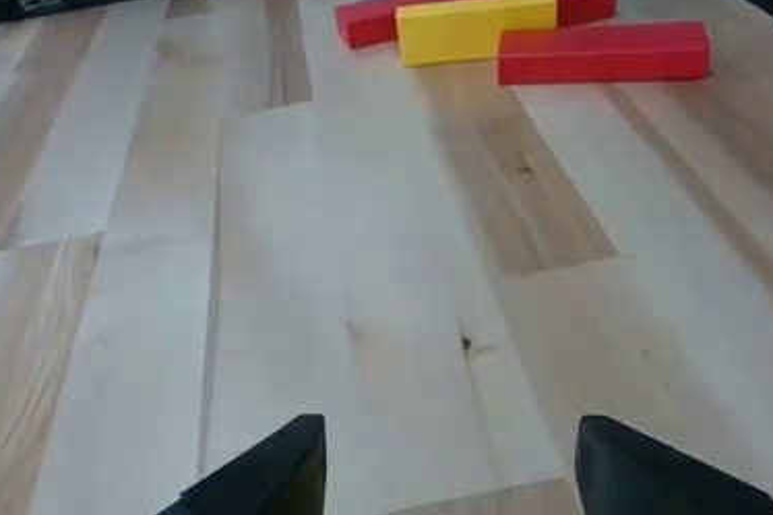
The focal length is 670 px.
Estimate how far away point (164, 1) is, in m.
0.456
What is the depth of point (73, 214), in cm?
27.0
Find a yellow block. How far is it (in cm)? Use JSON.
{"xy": [451, 32], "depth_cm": 32.1}
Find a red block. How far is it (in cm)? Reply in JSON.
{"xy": [658, 52], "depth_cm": 28.4}
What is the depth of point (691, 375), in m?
0.176
